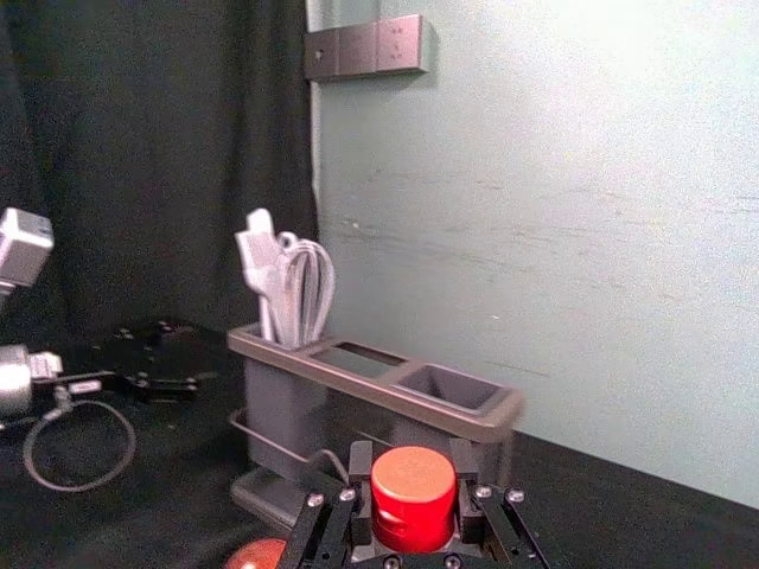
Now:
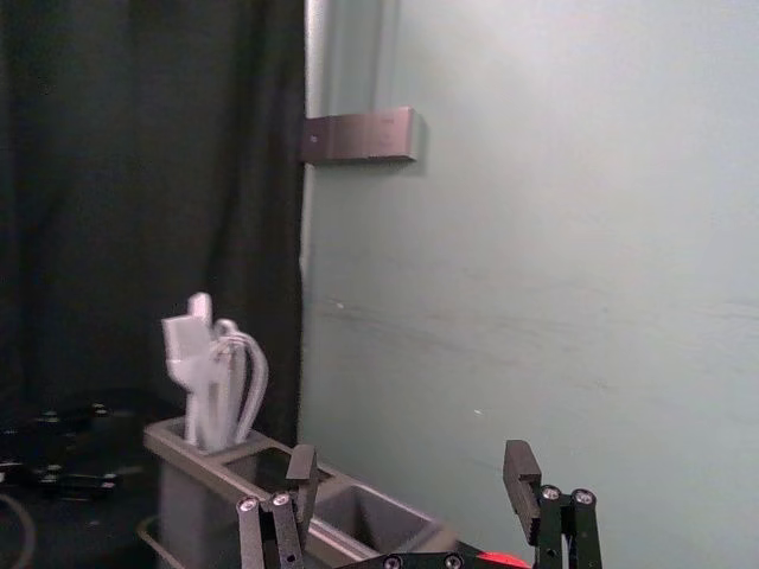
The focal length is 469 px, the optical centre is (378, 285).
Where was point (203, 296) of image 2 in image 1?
[262, 212]
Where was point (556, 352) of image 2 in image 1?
[571, 256]
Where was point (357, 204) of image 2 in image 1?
[367, 121]
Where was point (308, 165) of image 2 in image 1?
[314, 83]
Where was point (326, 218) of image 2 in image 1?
[336, 138]
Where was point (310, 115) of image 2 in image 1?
[312, 29]
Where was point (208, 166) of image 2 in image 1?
[214, 89]
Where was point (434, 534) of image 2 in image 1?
[508, 394]
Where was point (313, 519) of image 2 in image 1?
[405, 389]
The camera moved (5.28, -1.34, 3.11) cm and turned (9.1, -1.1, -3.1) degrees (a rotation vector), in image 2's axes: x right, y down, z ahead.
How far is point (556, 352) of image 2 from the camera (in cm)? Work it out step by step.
Match in image 1: (571, 256)
Lens distortion: small
With the camera's turn undone = (571, 256) rotated by (-9.1, 1.1, 3.1) degrees = (582, 342)
Disparity in x = 582 - 556 = 26 px
Pixels from centre = 582 - 378 = 204 px
Depth = (focal length * move right - pixels from centre * move ahead) / disparity = (469 * 5.28 - 204 * 3.11) / 26 = (2476.32 - 634.44) / 26 = 1841.88 / 26 = 70.8 cm
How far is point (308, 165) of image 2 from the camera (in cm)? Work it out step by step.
Match in image 1: (314, 83)
Lens distortion: small
With the camera's turn undone = (314, 83) rotated by (-9.1, 1.1, 3.1) degrees = (335, 164)
Disparity in x = 335 - 308 = 27 px
Pixels from centre = 335 - 378 = -43 px
Depth = (focal length * move right - pixels from centre * move ahead) / disparity = (469 * 5.28 - (-43) * 3.11) / 27 = (2476.32 - (-133.73)) / 27 = 2610.05 / 27 = 96.7 cm
